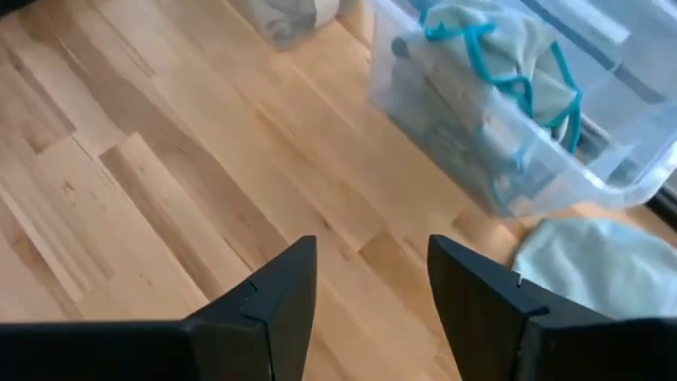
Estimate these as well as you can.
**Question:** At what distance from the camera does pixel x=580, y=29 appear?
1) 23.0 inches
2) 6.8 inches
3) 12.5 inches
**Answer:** 3)

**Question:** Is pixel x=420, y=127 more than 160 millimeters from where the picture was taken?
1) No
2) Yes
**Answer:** 2)

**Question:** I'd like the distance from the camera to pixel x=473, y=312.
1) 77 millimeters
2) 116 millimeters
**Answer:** 1)

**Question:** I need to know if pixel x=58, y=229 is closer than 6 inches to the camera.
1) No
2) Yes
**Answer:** 1)

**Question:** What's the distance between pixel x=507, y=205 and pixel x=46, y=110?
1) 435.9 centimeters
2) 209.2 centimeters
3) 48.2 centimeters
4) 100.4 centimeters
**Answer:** 3)

